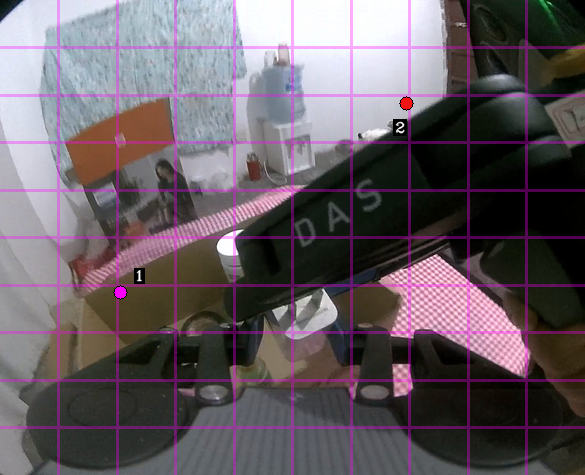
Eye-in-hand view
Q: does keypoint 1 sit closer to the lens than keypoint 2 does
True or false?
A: True.
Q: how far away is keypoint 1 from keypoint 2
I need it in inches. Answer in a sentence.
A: Taking depth into account, keypoint 2 and keypoint 1 are 113.1 inches apart.
